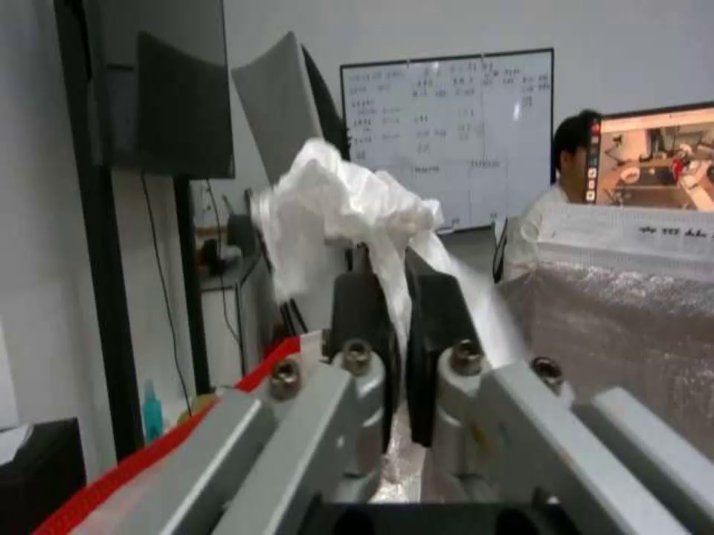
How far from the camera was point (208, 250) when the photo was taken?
194.3cm

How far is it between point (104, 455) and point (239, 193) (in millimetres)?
2076

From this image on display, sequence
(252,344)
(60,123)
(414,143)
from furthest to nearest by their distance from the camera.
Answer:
1. (414,143)
2. (252,344)
3. (60,123)

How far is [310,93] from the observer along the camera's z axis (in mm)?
1366

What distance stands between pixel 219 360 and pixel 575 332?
1.616m

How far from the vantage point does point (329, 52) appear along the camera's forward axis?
2.583 metres

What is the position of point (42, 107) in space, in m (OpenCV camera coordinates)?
(-0.585, -0.223, 0.673)

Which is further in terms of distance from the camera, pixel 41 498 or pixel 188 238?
pixel 188 238

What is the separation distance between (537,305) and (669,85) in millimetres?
3662

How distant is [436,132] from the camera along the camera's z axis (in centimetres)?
265.4

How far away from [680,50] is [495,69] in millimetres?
1569

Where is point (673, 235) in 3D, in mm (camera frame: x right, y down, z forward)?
(198, -15, 223)

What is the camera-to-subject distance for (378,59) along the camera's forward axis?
2622 mm

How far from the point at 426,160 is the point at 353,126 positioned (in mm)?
568

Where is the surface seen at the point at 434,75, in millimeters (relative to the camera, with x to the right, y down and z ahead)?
(564, -1030, 2593)

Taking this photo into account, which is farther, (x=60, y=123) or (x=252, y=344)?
(x=252, y=344)

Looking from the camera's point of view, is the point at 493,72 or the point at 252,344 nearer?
the point at 252,344

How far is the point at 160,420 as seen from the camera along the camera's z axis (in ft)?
3.005

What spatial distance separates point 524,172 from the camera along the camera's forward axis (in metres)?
2.813

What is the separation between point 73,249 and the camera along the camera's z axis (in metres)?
0.736

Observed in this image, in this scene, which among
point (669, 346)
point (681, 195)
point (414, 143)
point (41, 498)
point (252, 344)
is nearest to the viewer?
point (669, 346)

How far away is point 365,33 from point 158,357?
2201 mm

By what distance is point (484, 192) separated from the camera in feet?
9.119
